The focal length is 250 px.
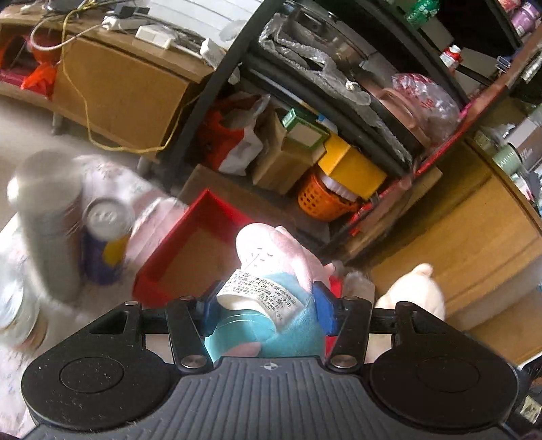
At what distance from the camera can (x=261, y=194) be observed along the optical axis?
786 mm

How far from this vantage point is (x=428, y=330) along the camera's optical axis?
0.244 ft

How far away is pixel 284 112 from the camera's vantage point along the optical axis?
2.298 feet

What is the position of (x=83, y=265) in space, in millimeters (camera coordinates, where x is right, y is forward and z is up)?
(-211, 228, -42)

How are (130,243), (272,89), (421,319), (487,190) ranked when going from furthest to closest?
(272,89)
(487,190)
(130,243)
(421,319)

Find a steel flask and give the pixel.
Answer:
[47,230]

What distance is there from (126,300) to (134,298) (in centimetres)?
1.2

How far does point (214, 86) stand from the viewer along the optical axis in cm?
48.4

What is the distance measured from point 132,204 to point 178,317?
0.335 m

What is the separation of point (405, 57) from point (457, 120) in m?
0.207

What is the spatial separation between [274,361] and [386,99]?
1.968ft

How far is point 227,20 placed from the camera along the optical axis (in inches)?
23.54

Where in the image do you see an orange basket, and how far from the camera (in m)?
(325,200), 0.823 m

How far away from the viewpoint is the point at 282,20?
38.5cm

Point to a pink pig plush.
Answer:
(271, 257)

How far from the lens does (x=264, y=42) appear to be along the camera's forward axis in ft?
1.335

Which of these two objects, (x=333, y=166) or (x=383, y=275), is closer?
(x=333, y=166)

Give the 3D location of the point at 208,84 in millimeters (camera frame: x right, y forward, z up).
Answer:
(-136, 481, 315)

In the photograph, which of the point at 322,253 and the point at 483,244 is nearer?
the point at 483,244

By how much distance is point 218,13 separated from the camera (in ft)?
1.896

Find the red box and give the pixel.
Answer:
(163, 267)

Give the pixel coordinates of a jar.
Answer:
[17,315]
